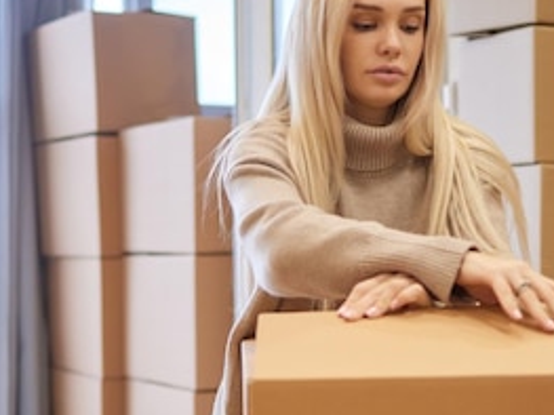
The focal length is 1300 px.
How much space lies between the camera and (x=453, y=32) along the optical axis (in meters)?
2.67

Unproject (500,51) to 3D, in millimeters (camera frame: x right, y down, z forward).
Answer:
(434, -302, 2534)

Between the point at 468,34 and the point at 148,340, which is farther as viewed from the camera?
the point at 148,340

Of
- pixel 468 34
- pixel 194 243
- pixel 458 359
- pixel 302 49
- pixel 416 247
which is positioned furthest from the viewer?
pixel 194 243

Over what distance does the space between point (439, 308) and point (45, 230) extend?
9.00 feet

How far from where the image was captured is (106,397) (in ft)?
11.5

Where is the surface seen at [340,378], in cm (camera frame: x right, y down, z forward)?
(5, 13, 96)

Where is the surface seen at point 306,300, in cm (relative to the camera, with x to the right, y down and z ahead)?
(4, 11, 154)

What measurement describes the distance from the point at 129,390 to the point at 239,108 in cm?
82

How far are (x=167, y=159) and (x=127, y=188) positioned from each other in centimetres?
23

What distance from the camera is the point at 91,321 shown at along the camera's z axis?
3564 mm

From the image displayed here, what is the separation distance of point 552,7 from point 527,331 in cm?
150

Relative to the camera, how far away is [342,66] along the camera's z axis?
5.26 ft

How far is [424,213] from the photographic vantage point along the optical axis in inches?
62.5

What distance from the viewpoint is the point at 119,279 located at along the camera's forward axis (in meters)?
3.54

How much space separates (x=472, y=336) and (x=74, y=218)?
266 cm

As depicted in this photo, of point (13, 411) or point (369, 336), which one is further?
point (13, 411)

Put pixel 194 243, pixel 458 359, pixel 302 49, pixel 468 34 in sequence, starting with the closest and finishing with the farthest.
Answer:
1. pixel 458 359
2. pixel 302 49
3. pixel 468 34
4. pixel 194 243

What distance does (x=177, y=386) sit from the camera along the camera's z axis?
3.30m

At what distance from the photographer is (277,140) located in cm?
155

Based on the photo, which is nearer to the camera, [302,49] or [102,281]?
[302,49]

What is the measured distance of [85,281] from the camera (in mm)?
3595

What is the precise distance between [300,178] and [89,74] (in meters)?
2.05
